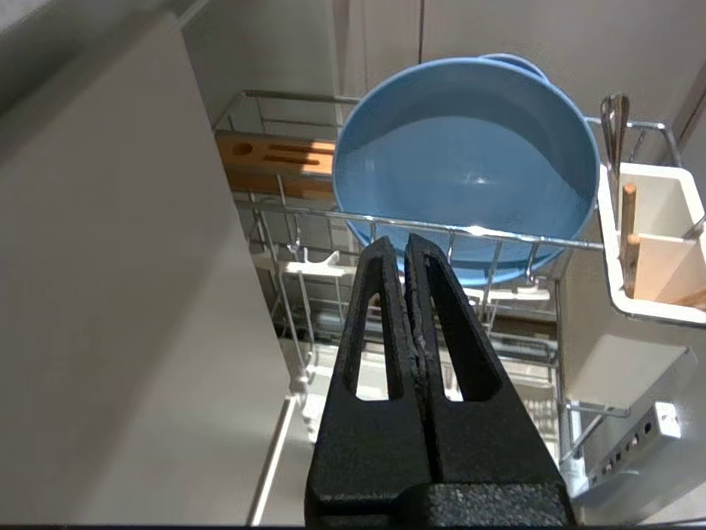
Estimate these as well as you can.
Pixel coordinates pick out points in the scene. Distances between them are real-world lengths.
Q1. How far is point (628, 448) to point (274, 146)?
A1. The distance separating point (628, 448) and point (274, 146) is roughly 0.478m.

Q2. Give me the depth of point (616, 230).
A2. Point (616, 230) is at a depth of 0.366m.

Q3. How far from the camera would you say point (306, 156) is?
A3. In camera coordinates, point (306, 156) has a depth of 0.462m.

Q4. Of the two, point (628, 448) and point (647, 268), which one is farther back?
A4. Comparing how far point (628, 448) and point (647, 268) are from the camera, the farther is point (628, 448).

Q5. camera to point (504, 288) distance pls
A5. The camera depth at point (504, 288) is 0.428m.

